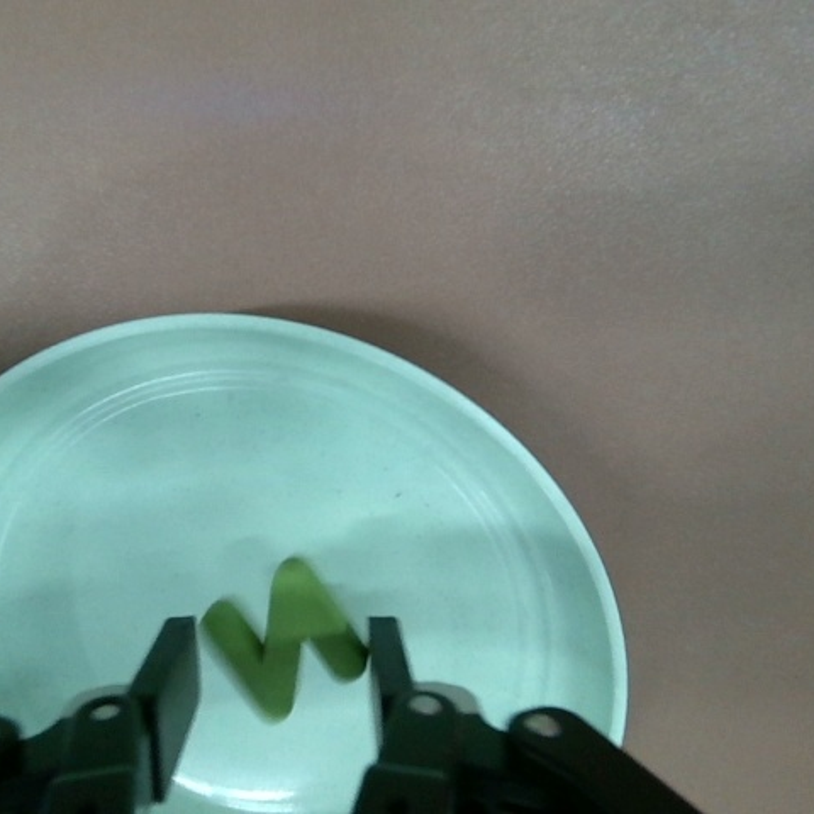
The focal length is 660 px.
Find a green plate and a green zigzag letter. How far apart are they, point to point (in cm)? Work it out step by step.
Green plate: at (134, 479), depth ≈ 18.3 cm
Green zigzag letter: at (304, 611), depth ≈ 15.0 cm
Gap in the image plane ≈ 5.5 cm
Depth gap = 18.3 − 15.0 = 3.3 cm
Distance = √(gap in the image plane² + depth gap²) = √(5.5² + 3.3²) = 6.4 cm
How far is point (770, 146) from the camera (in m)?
0.154
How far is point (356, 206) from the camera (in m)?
0.167
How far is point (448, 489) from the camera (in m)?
0.171
